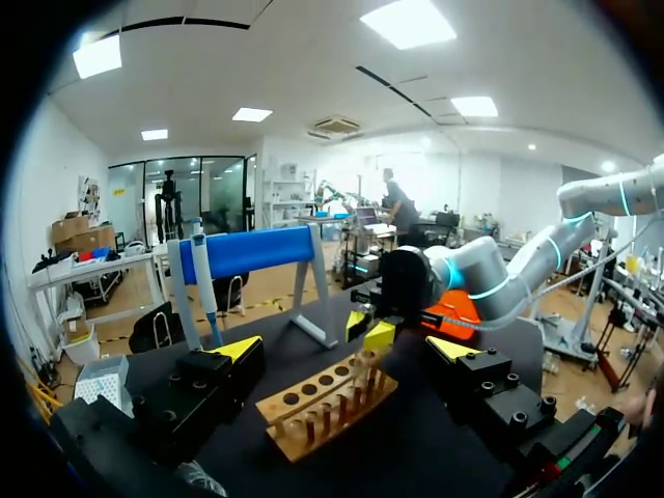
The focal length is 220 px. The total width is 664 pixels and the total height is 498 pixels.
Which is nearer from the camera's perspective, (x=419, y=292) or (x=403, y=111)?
(x=419, y=292)

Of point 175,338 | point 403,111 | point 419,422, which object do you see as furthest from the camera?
point 403,111

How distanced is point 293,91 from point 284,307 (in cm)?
282.3

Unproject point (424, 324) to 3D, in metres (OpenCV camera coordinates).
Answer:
(0.232, 0.182, 0.579)

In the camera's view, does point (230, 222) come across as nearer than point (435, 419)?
No

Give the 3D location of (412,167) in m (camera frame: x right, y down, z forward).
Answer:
(1.856, -2.478, 5.338)

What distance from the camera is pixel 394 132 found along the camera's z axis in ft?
12.463

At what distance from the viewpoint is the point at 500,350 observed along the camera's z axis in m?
0.436

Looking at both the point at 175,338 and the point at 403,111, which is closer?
the point at 175,338

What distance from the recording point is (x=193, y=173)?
14.306 ft

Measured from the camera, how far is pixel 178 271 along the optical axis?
267 millimetres

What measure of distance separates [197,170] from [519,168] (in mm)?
7660

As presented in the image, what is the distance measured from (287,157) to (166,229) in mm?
3328

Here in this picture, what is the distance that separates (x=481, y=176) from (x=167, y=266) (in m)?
6.264

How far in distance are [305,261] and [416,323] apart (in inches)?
11.59

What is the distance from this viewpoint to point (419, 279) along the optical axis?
0.976 ft

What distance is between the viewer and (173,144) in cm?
354.0

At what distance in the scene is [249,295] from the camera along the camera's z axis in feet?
7.776

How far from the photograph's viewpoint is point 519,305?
1.115 feet

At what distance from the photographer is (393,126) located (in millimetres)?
3656

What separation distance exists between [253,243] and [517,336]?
2.407ft

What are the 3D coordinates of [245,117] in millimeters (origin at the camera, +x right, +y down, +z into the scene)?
(-1709, -2494, 2993)

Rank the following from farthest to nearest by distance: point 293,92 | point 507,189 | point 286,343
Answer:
1. point 507,189
2. point 293,92
3. point 286,343
